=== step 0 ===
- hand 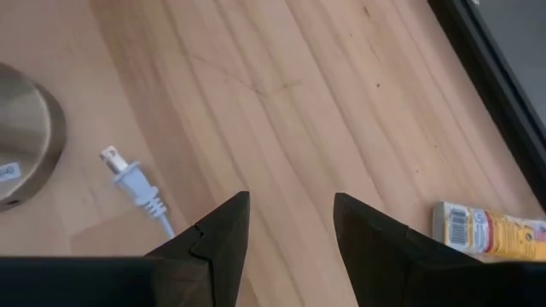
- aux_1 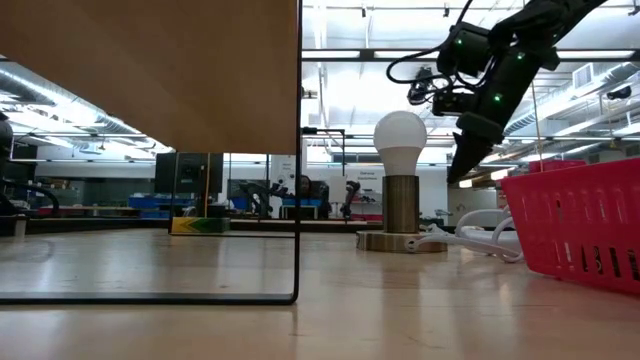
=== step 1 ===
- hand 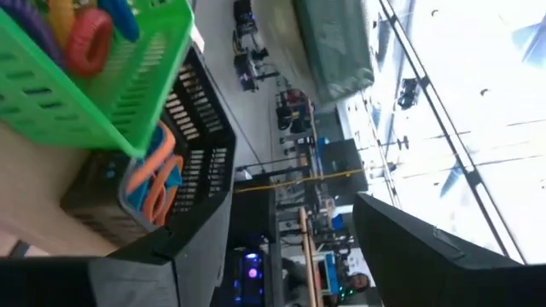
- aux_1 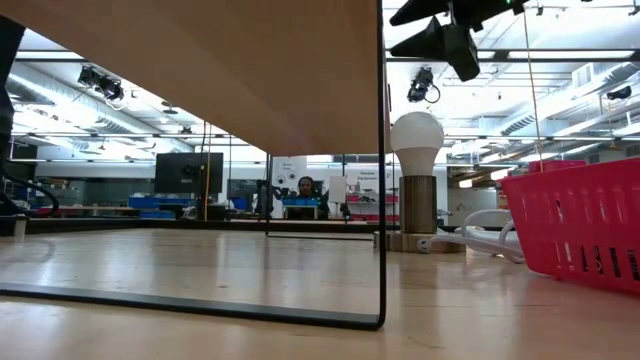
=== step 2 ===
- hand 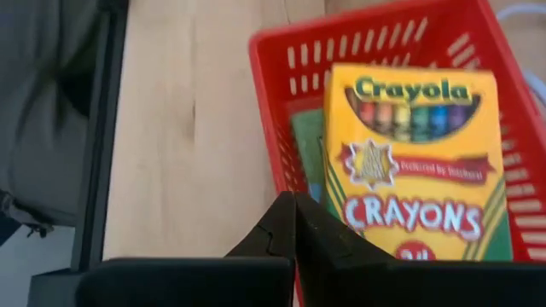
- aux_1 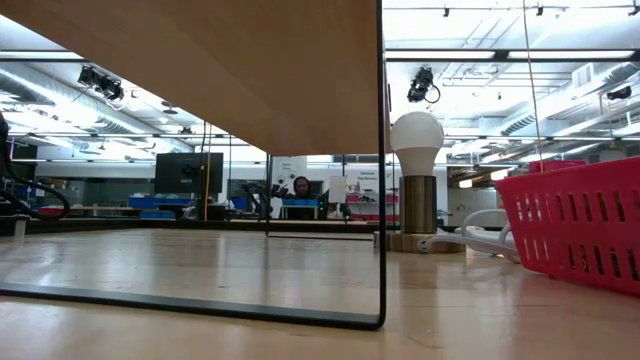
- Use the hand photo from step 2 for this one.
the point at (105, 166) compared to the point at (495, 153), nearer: The point at (495, 153)
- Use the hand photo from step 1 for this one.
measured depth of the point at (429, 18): 378.5 cm
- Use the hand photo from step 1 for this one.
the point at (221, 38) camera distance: 389.0 cm
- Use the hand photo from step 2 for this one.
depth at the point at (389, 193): 11.3 cm
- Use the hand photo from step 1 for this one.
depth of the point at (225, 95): 368.6 cm
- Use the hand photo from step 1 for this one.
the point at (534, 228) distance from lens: 253.4 cm
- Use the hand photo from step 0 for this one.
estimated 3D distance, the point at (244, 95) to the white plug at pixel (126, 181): 10.1 cm
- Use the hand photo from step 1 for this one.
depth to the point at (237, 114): 402.2 cm
